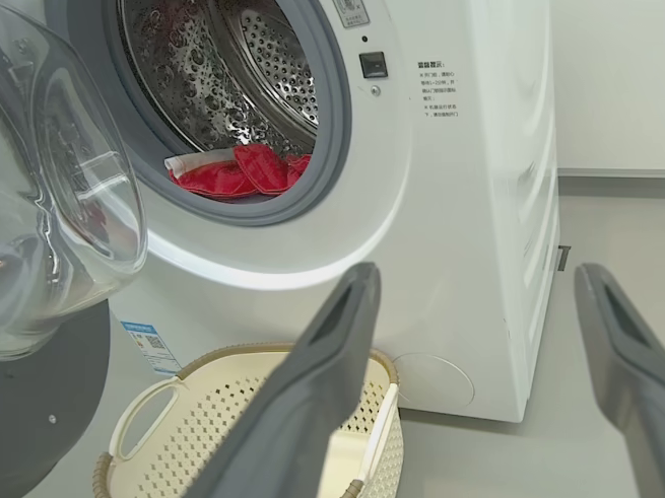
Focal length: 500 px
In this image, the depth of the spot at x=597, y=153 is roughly 88.0 cm.
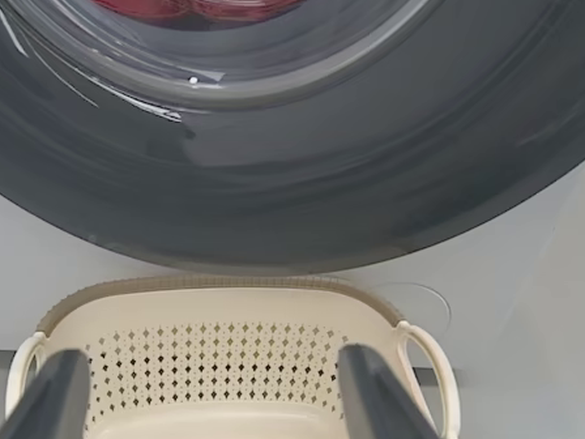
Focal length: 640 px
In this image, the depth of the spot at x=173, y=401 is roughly 50.7 cm.
